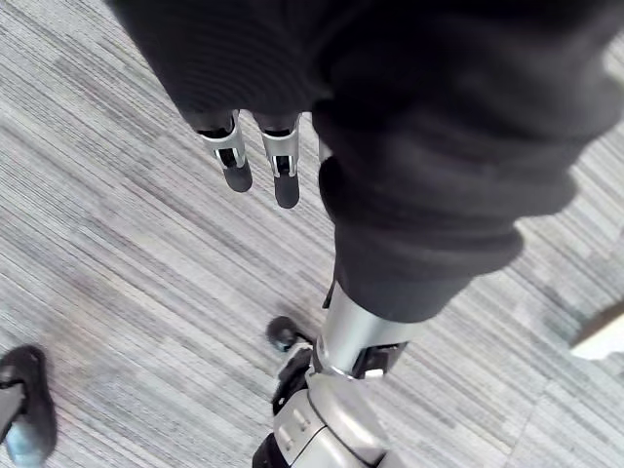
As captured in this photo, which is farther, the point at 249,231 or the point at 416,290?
the point at 249,231

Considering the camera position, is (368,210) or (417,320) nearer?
(368,210)

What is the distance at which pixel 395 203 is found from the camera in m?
0.066

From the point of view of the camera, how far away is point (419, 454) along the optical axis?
626 mm

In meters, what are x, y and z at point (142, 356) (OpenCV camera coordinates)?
(-0.337, 0.215, 0.561)

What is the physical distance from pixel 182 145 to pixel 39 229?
298 millimetres

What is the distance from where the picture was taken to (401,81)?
55 mm

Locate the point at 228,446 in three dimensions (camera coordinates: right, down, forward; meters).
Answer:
(-0.178, 0.393, 0.573)

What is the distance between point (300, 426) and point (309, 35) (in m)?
0.221

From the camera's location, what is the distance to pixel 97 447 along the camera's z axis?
54.5cm

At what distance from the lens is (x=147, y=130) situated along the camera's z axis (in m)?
0.557

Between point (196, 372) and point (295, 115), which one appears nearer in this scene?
point (295, 115)

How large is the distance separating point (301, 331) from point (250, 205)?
0.900 feet

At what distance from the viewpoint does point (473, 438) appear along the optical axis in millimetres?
647

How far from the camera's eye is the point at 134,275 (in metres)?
0.559

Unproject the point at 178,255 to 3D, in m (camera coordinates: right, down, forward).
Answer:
(-0.272, 0.025, 0.568)

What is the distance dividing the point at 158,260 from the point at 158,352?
0.175 meters

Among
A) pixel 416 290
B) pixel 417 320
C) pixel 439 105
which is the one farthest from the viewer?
pixel 417 320

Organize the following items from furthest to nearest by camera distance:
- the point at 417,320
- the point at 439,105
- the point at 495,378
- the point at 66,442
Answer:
the point at 495,378
the point at 66,442
the point at 417,320
the point at 439,105

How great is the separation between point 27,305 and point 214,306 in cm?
32.9

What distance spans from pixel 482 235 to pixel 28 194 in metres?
0.736

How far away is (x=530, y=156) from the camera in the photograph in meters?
0.061

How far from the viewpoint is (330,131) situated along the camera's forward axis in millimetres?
69
